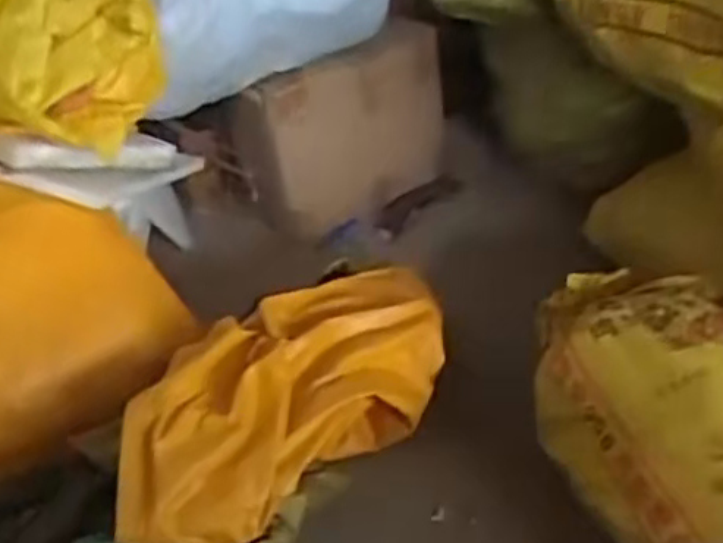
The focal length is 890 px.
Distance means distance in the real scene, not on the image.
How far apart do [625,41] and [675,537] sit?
754 millimetres

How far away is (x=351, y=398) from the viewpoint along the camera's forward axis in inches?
55.77

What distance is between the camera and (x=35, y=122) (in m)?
1.475

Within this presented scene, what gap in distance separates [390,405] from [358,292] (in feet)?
0.743

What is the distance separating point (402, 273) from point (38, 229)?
64.9 cm

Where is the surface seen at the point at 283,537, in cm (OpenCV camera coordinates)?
(-11.7, 39.8, 131.6)

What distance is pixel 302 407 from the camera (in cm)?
138.5

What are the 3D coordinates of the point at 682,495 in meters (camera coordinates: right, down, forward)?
(0.391, 0.275, 1.126)

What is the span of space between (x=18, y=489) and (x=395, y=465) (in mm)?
673

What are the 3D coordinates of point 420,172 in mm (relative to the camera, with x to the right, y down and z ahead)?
(147, -253, 2331)

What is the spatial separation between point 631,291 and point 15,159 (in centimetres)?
104.7

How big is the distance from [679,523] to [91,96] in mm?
1059

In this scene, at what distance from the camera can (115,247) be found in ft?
5.224

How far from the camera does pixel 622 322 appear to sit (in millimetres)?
1337

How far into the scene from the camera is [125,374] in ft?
5.163

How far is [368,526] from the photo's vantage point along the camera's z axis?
57.28 inches

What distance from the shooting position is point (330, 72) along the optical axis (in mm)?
1807

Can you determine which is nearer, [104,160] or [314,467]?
[314,467]

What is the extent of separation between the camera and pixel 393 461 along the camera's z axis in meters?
1.642
